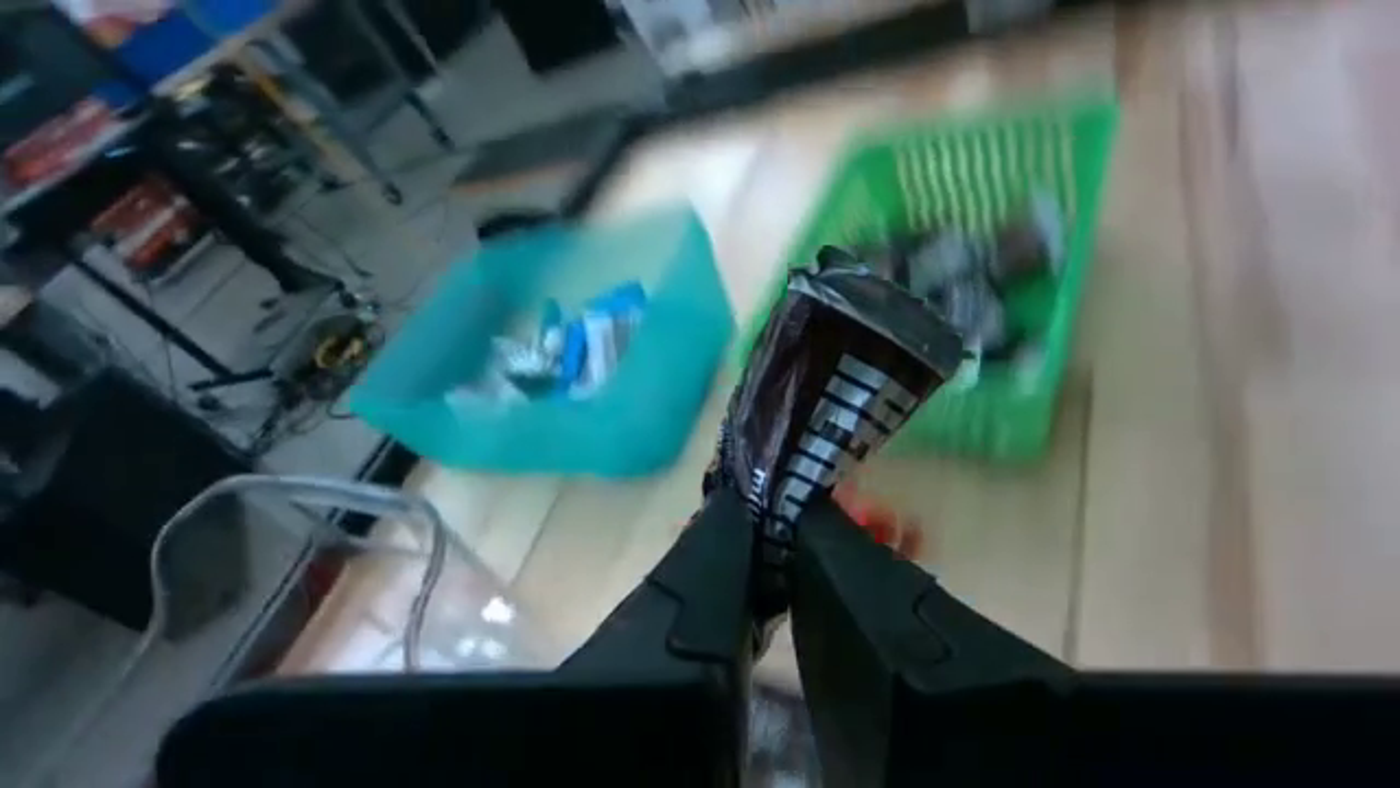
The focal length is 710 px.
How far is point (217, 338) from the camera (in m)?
3.430
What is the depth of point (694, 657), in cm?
6.0
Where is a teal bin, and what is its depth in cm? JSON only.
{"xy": [615, 434], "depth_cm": 30.3}
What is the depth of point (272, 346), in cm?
309.9
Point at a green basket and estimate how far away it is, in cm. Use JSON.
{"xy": [930, 174], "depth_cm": 32.3}
